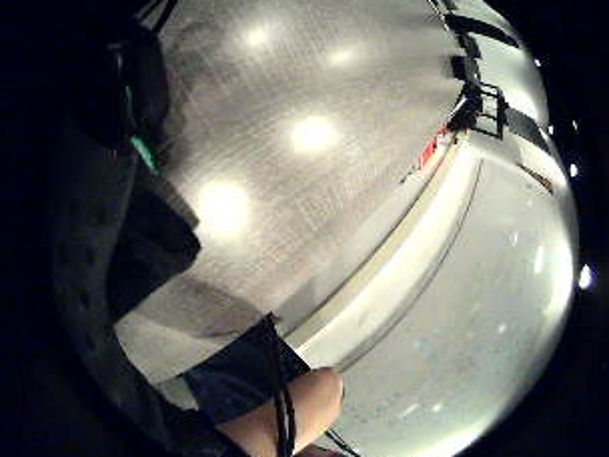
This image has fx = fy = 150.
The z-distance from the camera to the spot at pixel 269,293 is 13.6cm.
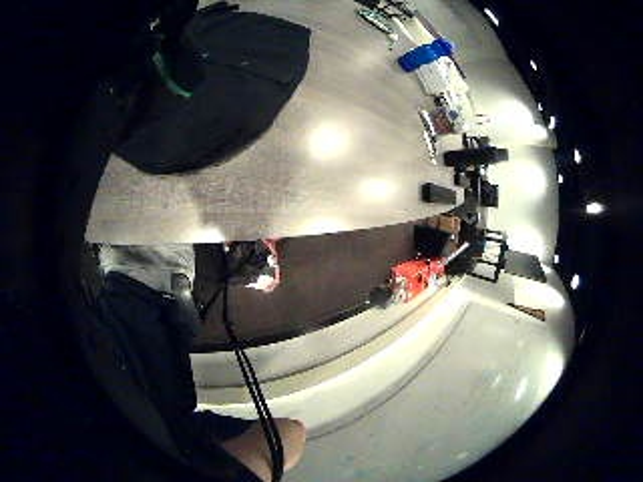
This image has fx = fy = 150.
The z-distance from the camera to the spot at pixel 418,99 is 39.1cm.
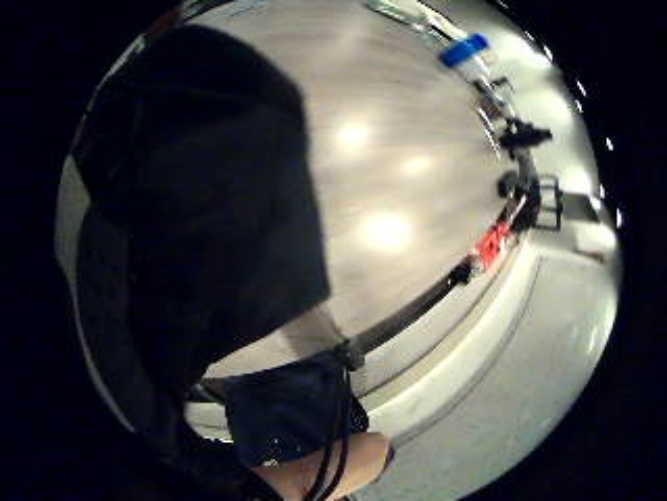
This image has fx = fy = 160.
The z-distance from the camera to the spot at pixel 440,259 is 29.2cm.
